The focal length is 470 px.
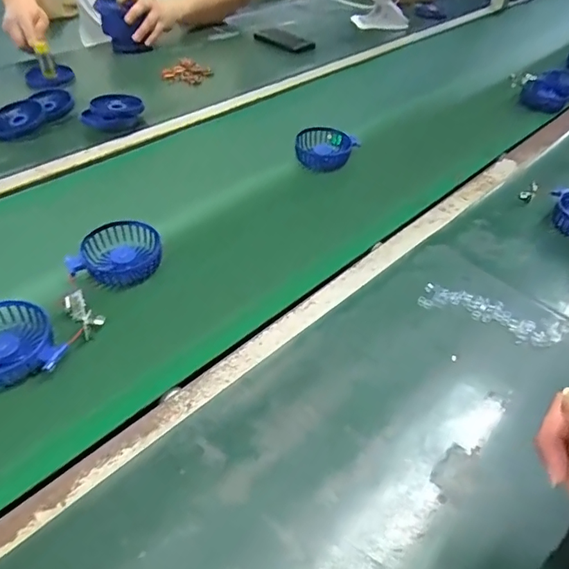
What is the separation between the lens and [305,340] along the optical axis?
46.3cm

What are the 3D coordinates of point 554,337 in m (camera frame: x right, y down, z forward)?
(0.287, 0.056, 0.500)

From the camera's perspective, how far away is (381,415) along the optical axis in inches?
16.92

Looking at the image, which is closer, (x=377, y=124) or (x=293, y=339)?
(x=293, y=339)

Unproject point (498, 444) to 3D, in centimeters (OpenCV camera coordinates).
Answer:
(19.1, 14.2, 41.9)

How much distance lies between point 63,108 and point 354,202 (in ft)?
2.864

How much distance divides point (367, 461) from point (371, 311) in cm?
15.2

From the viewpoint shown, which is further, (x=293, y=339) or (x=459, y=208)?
(x=459, y=208)

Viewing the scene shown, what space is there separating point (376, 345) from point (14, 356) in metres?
0.348

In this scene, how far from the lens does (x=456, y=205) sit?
67.1cm

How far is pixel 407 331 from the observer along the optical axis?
48.7 centimetres

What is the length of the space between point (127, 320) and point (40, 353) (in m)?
0.127

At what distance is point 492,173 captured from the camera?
73.0cm

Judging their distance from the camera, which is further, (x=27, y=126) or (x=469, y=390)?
(x=27, y=126)

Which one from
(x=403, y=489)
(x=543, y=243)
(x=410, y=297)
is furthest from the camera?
(x=543, y=243)

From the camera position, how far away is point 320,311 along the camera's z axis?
52.4cm

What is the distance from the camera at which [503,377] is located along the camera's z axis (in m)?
0.470

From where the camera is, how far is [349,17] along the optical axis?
1.190 m

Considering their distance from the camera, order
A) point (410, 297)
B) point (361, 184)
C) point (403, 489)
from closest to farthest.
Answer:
point (403, 489) → point (410, 297) → point (361, 184)

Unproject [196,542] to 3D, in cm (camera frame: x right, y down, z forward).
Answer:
(-6.4, 18.9, 34.6)

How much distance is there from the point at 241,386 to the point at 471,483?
0.702ft

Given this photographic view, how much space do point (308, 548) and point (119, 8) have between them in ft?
3.460

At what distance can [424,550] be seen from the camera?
35.4cm
